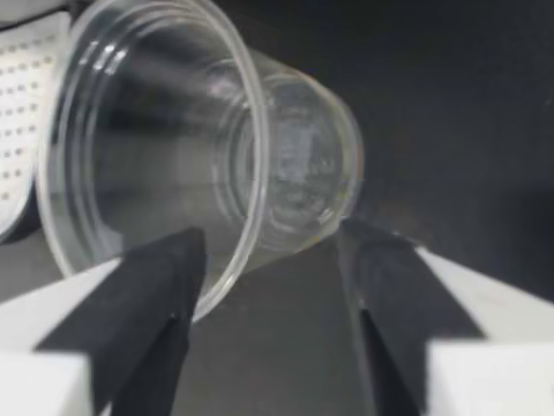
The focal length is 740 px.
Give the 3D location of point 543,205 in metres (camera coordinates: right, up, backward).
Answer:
(0.070, 0.001, -0.196)

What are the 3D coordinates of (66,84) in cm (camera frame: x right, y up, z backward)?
(-6.0, 3.5, -21.0)

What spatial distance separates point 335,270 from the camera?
0.24 metres

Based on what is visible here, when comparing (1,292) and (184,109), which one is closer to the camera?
(184,109)

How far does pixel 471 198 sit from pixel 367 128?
1.59 inches

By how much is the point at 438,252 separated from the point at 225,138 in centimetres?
8.3

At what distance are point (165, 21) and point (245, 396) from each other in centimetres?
13.3

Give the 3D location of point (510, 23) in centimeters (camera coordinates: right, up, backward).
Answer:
(6.3, 4.9, -20.3)

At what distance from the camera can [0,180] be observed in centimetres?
31.1

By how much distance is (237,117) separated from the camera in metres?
0.25

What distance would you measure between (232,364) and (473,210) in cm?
10.7

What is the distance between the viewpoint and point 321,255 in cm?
24.1

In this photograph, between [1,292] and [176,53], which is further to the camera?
[1,292]

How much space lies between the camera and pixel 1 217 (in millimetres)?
310

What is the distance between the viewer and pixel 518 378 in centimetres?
6.3

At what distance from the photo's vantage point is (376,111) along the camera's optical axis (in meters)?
0.23

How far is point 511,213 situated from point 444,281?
0.12 metres

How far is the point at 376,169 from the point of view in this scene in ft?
0.75

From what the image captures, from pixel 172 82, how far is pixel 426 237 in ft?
0.30

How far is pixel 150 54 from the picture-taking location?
0.718 ft
